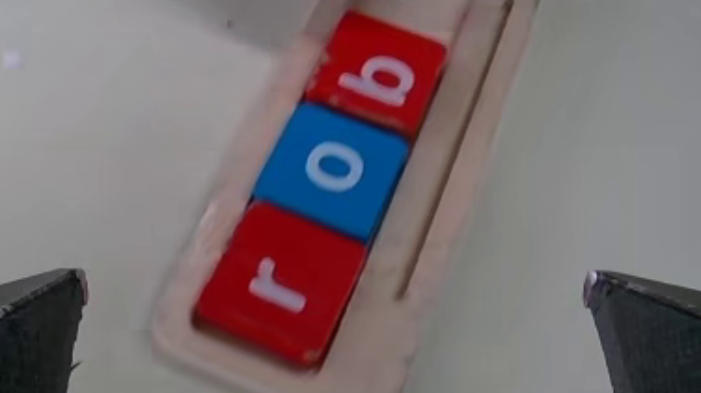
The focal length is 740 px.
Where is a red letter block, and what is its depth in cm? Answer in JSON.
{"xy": [379, 71], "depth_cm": 19.8}
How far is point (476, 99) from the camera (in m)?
0.20
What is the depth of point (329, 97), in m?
0.19
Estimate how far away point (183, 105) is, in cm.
20.5
